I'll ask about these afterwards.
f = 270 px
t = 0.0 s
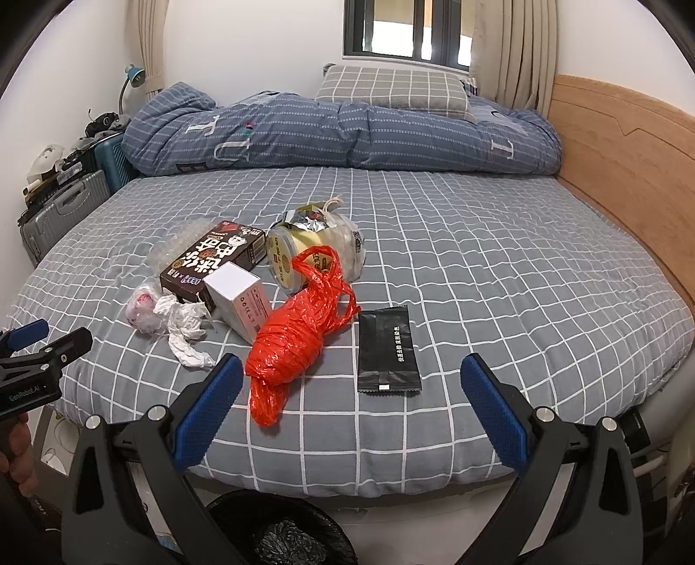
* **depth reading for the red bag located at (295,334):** 23 centimetres
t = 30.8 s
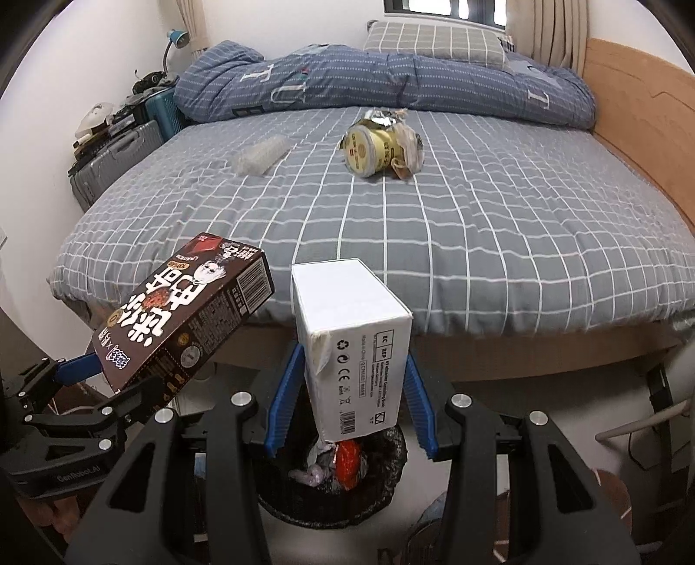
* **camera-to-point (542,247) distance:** 28 centimetres
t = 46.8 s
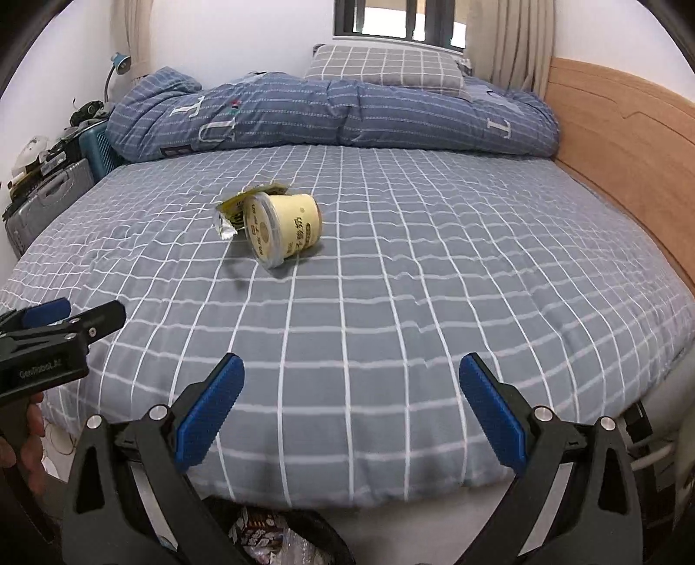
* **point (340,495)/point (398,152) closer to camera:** Point (340,495)
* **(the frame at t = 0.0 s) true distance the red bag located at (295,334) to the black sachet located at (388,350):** 10 centimetres
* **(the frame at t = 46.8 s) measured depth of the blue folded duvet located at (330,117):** 70 centimetres
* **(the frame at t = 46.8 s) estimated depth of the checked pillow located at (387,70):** 75 centimetres
